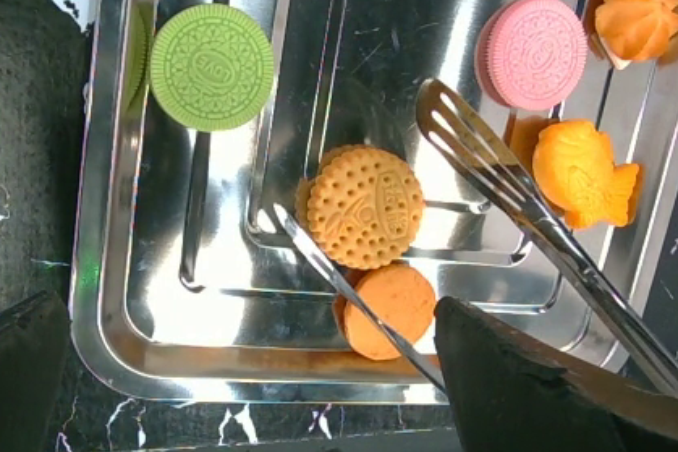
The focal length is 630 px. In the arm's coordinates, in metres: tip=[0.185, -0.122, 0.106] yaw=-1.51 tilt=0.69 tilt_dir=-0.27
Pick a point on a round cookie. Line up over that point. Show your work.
Round cookie: at (366, 204)
Spot straight below the gripper: (191, 224)
Offset right in the picture ~ 0.066 m
Offset up in the picture ~ 0.008 m
Picture right, in the arm's axes = (cos(yaw), sin(yaw)) = (cos(-1.51), sin(-1.51)) = (0.061, -0.998)
Picture up, in the arm's axes = (-sin(yaw), cos(yaw)) = (0.998, 0.061)
Move = offset right * picture right + offset up * picture up = 0.066 * (0.061, -0.998) + 0.008 * (0.998, 0.061) = (0.012, -0.065) m
Target = tip + move = (0.185, -0.122) + (0.012, -0.065) = (0.197, -0.187) m
Distance to move = sqrt(0.012**2 + (-0.065)**2) = 0.066 m
Lined up already (within 0.02 m)? 0.066 >= 0.02, so no
